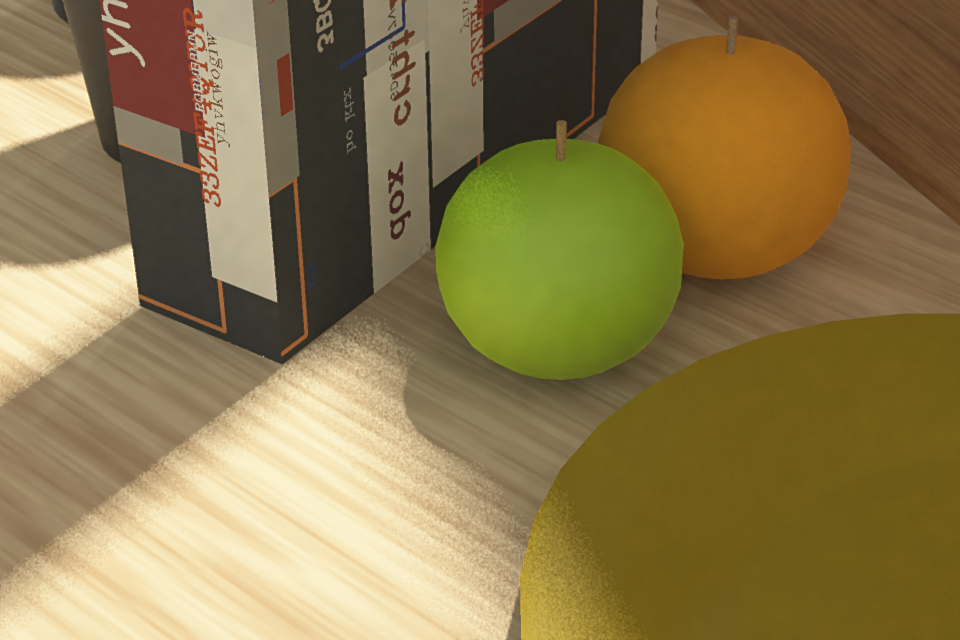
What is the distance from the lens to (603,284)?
0.466 m

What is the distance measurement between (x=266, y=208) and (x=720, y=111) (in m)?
0.120

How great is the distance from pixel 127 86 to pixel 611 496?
16.2 centimetres

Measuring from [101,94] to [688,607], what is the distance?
26.3cm

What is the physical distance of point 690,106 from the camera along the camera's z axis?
503 mm

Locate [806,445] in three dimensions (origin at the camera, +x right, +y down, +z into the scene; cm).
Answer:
(7.9, 3.0, 46.4)

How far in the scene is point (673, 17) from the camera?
67.9 centimetres

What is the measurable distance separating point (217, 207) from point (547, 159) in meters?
0.085

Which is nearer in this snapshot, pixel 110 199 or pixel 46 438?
pixel 46 438

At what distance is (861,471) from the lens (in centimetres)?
46.2

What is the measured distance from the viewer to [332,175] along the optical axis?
0.498 metres

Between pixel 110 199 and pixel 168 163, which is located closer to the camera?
pixel 168 163

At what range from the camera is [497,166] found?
0.482 m

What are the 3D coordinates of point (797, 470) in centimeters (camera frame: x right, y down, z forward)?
(7.5, 3.6, 45.9)

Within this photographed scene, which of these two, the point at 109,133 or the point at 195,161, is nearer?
the point at 195,161

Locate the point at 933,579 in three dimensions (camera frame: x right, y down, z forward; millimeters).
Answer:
(101, 58, 431)

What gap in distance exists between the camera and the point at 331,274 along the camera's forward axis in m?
0.513

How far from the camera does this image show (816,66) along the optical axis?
62.8 centimetres

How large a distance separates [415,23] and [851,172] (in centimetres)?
15.6

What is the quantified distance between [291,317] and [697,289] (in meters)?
0.115

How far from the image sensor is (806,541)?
0.442 metres
